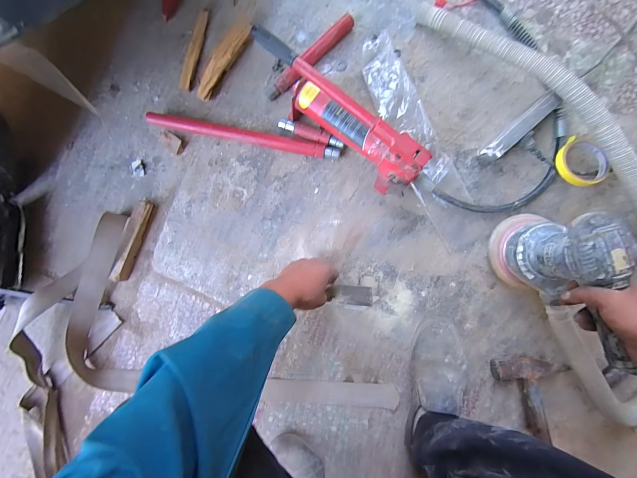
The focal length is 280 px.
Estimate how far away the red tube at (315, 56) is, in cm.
61.2
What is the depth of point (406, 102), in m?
0.579
